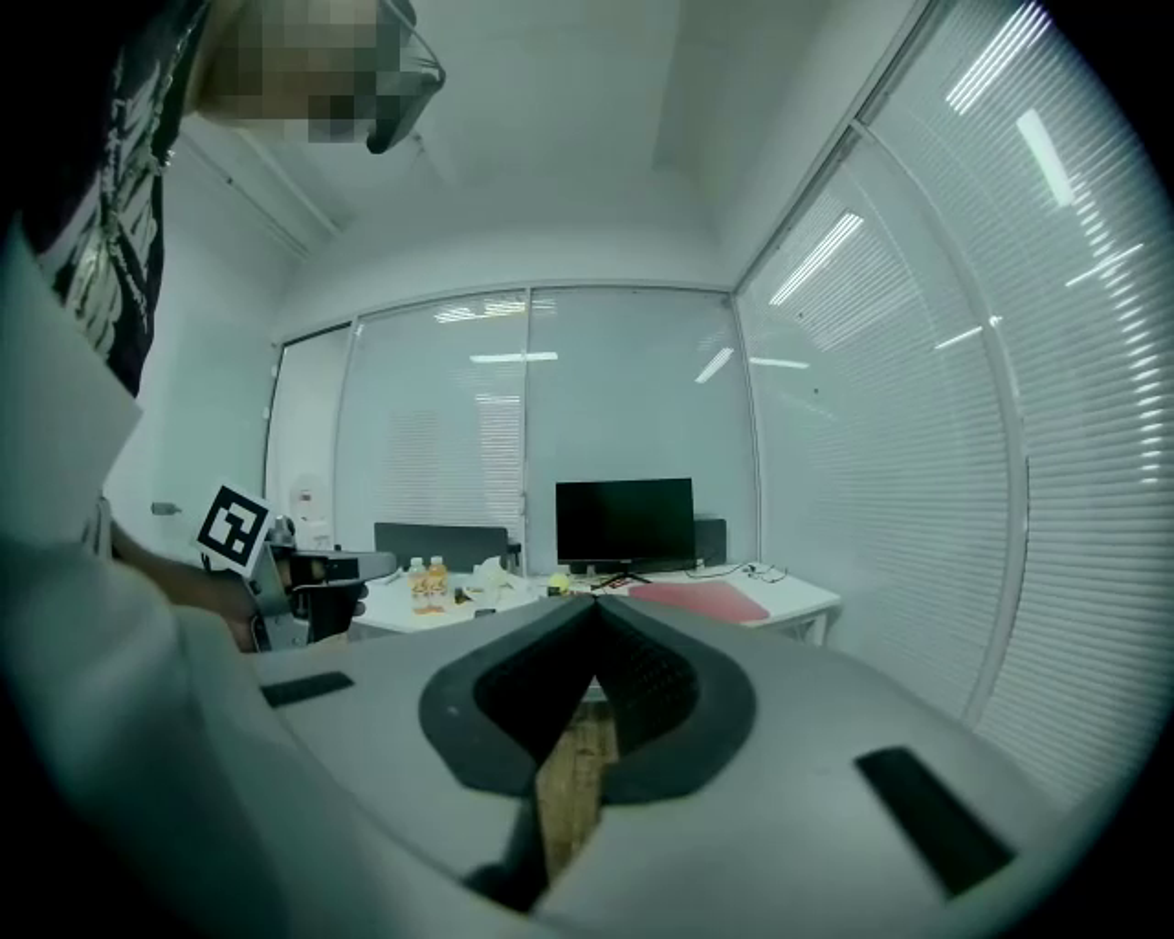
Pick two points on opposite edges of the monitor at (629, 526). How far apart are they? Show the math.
Physical span ≈ 61.7 cm
Opposite edges: (556, 529), (693, 524)
Apparent span = √((693 - 556)² + (529 - 524)²) = 137 px
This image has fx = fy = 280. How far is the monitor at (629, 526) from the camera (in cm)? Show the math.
Distance = focal length × physical span / apparent span = 280 × 61.7 / 137 = 126.1 cm
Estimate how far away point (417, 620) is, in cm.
78.1
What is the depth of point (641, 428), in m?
1.425
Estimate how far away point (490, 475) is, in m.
1.392
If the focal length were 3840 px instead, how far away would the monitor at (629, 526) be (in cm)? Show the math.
Distance = focal length × physical span / apparent span = 3840 × 61.7 / 137 = 1729.4 cm
